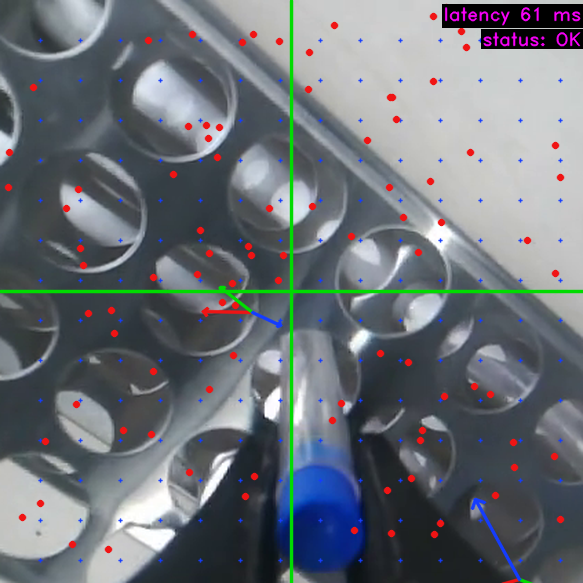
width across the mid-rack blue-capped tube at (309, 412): 1.1 cm
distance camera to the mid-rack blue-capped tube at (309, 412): 11.5 cm
